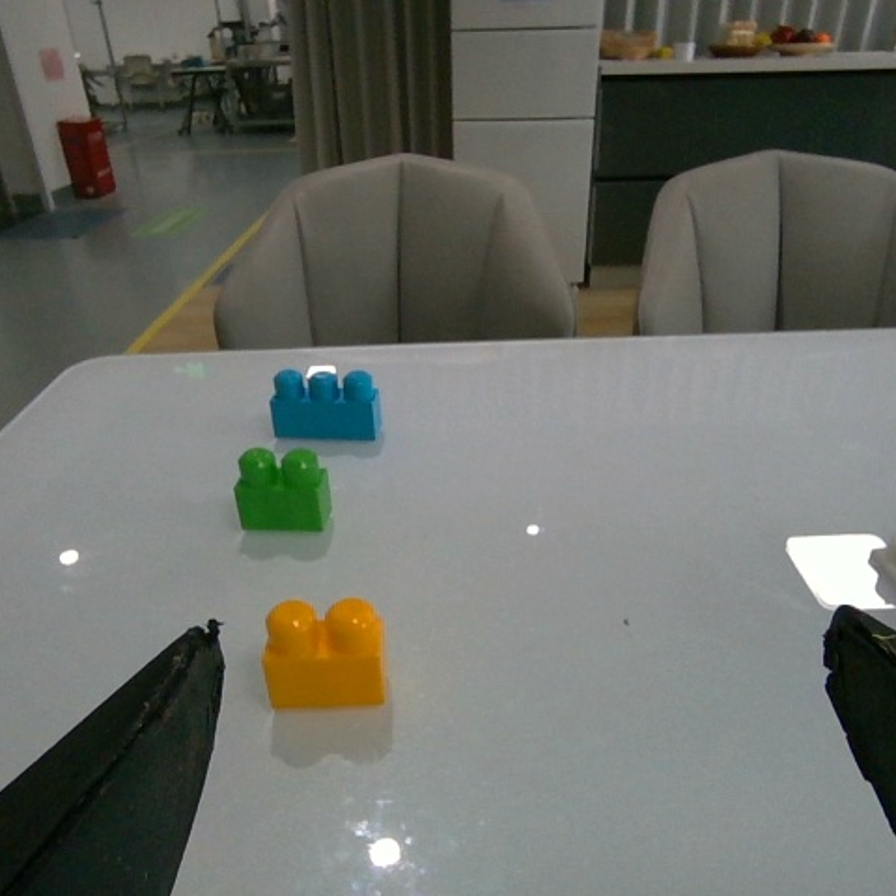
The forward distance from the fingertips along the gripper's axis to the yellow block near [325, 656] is twenty-one centimetres.
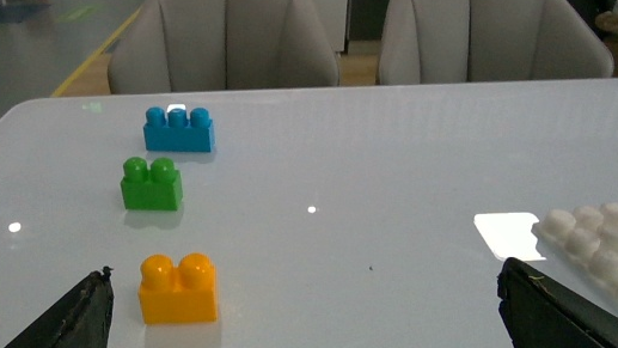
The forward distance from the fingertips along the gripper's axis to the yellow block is twenty-one centimetres.
